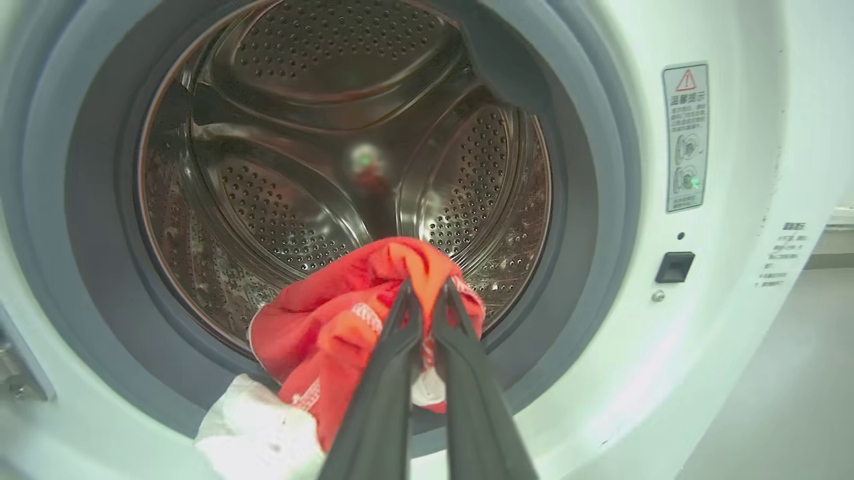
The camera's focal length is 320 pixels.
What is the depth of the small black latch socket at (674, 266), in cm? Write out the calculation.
Real span ≈ 2.2 cm
Endpoints: (668, 283), (681, 252)
Apparent span = √((681 - 668)² + (283 - 252)²) = 34 px
Depth = focal length · real span / apparent span = 320 · 2.2 / 34 = 20.7 cm
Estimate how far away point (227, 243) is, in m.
0.517
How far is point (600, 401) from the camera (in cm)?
26.2
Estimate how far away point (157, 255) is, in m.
0.235
